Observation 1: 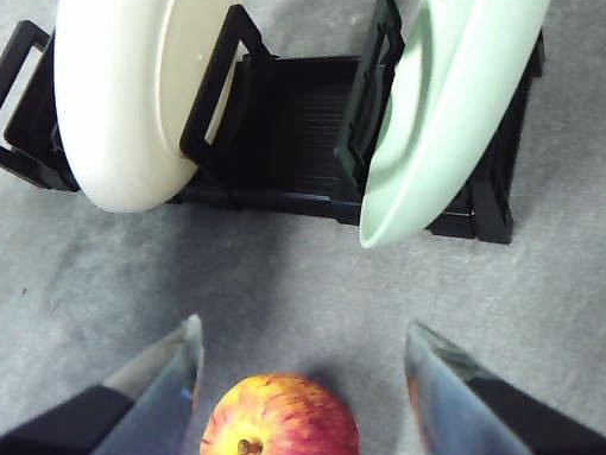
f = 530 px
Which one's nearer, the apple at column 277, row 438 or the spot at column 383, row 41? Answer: The apple at column 277, row 438, by the look of it.
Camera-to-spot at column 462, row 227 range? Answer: The spot at column 462, row 227 sits about 11.2in away.
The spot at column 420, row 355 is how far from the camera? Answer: Roughly 4.5in from the viewpoint.
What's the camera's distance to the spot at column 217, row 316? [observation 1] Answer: 13.6in, roughly.
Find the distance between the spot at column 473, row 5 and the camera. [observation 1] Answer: Close to 5.7in.
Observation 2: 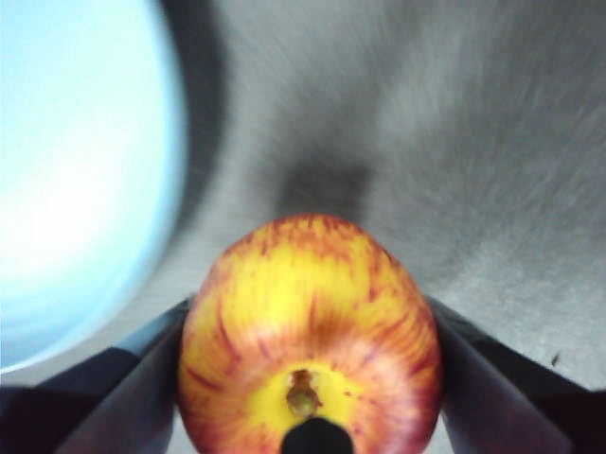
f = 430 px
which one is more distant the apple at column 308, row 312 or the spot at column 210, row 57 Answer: The spot at column 210, row 57, by depth.
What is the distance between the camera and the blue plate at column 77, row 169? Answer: It's 6.3in away.
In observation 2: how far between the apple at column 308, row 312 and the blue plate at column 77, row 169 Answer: Roughly 4.7in.
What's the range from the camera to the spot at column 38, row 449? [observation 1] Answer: Roughly 2.5in from the viewpoint.
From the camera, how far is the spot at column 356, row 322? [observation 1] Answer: 12.0in, roughly.
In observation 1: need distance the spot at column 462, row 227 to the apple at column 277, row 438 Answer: Close to 5.6in.
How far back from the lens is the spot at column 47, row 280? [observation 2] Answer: Maybe 6.7in.
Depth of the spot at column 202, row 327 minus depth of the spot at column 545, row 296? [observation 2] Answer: Approximately -3.1in.
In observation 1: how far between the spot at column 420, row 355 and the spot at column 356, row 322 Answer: About 7.6in apart.
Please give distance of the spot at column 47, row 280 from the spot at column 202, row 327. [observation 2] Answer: approx 4.5in
